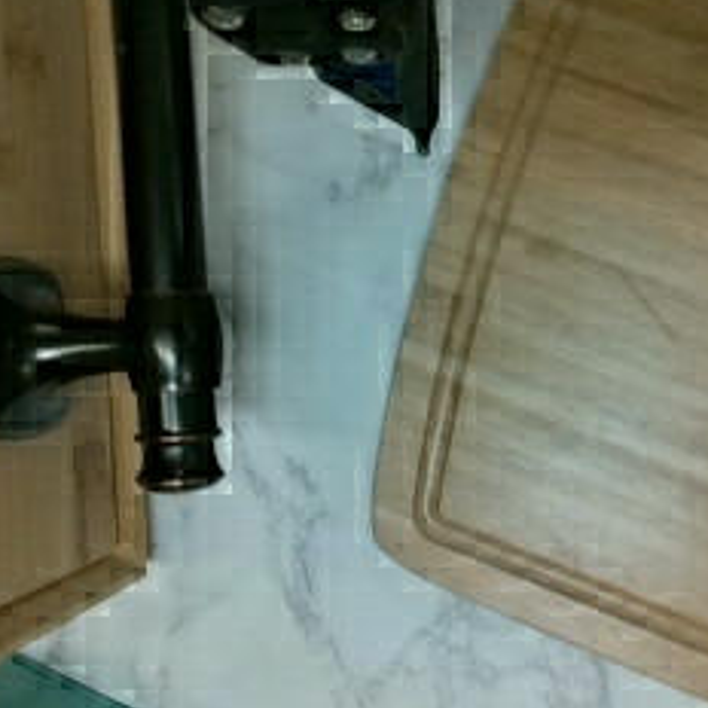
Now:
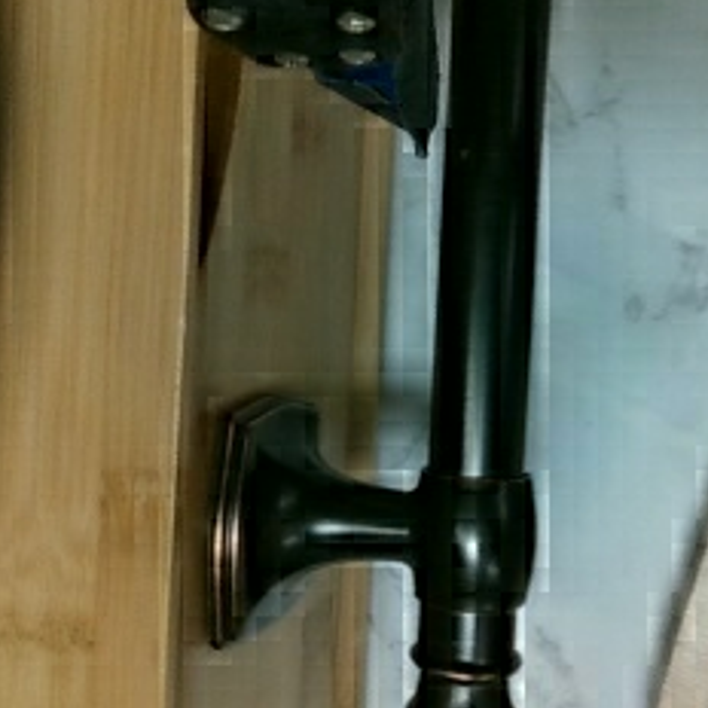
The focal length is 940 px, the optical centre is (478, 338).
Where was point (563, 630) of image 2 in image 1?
[307, 457]
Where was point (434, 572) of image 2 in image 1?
[144, 372]
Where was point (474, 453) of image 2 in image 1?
[162, 276]
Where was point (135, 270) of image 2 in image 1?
out of view
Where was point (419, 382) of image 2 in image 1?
hidden
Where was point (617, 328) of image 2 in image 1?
[320, 209]
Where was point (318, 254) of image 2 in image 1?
[48, 159]
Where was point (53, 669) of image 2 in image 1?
out of view
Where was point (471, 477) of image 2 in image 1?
[161, 293]
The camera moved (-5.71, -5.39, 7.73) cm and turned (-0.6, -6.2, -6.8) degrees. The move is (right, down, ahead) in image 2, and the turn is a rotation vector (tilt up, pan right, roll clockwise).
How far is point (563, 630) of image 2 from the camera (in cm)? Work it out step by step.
In image 1: (307, 457)
Lens distortion: small
Without the rotation = (307, 457) rotated by (0.6, 6.2, 6.8) degrees = (398, 431)
Disparity in y = 431 − 630 = -199 px
Pixels from centre = 431 − 338 = 93 px
Depth = (focal length × move down − pixels from centre × move ahead) ÷ disparity = (940 × (-5.39) − 93 × 7.73) ÷ (-199) = (-5066.6 − 718.89) ÷ (-199) = -5785.49 ÷ (-199) = 29.1 cm
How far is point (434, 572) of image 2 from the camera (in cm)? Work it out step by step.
In image 1: (144, 372)
Lens distortion: small
Without the rotation = (144, 372) rotated by (0.6, 6.2, 6.8) degrees = (254, 329)
Disparity in y = 329 − 572 = -243 px
Pixels from centre = 329 − 338 = -9 px
Depth = (focal length × move down − pixels from centre × move ahead) ÷ disparity = (940 × (-5.39) − (-9) × 7.73) ÷ (-243) = (-5066.6 − (-69.57)) ÷ (-243) = -4997.03 ÷ (-243) = 20.6 cm
